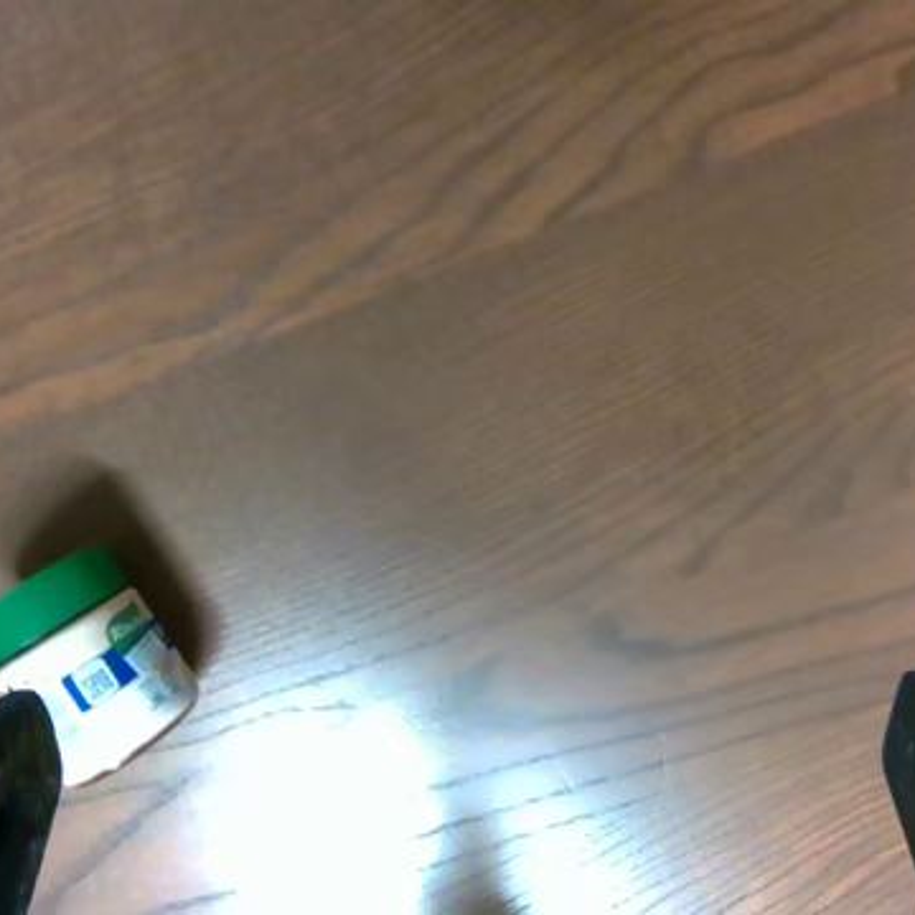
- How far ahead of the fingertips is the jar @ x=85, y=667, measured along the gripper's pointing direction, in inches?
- It's 7 in.
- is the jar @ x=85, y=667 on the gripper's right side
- No
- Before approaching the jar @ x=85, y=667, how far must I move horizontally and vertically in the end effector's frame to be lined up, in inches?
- The gripper should go 6 in left and 5 in down.
